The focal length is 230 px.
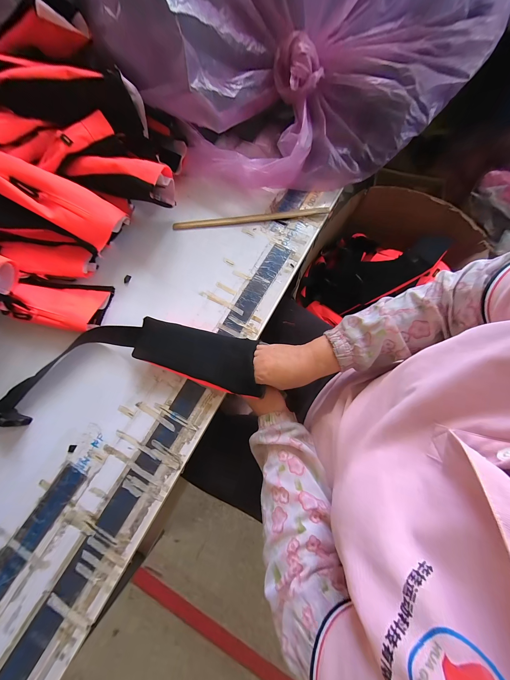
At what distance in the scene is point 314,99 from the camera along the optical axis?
0.47m

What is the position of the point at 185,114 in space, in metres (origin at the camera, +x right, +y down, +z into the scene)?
(-0.140, -0.454, 0.472)

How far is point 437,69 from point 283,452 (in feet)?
2.48

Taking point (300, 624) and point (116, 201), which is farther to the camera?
point (116, 201)

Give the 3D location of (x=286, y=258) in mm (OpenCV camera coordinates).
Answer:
(65, -171, 492)

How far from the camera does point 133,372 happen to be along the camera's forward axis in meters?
0.43

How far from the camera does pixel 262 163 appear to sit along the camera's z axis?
0.46 metres

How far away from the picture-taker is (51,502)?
1.219 ft

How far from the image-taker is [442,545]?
147 millimetres

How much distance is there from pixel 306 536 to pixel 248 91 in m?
0.74

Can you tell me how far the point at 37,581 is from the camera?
345 millimetres

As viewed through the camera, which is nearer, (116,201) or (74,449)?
(74,449)

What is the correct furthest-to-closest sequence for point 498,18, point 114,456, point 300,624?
point 498,18 > point 114,456 > point 300,624

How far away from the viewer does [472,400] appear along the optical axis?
0.18m

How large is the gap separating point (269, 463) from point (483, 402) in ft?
0.86

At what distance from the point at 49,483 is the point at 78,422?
98mm

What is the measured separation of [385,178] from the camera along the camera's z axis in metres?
1.16

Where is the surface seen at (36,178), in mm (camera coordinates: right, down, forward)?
(-363, -269, 390)

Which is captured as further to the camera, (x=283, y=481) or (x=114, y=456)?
(x=114, y=456)

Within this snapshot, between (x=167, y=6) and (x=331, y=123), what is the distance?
1.095ft

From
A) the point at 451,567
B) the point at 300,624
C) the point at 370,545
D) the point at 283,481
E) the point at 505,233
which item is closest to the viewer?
the point at 451,567

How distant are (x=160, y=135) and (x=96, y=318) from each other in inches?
16.09

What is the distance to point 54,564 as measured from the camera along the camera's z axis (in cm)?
35.2
